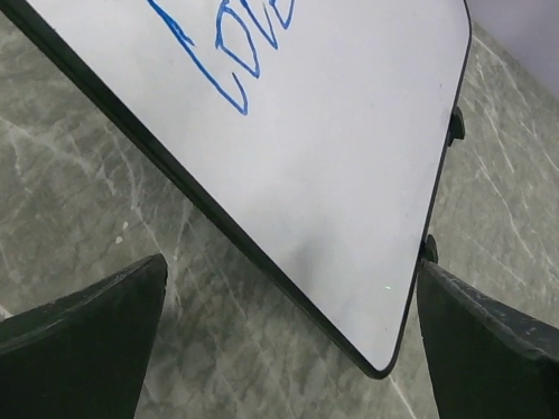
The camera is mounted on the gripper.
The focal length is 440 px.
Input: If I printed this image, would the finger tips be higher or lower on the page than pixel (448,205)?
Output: lower
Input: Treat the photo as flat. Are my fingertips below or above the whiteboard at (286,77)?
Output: below
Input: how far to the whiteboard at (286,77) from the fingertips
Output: 103 mm
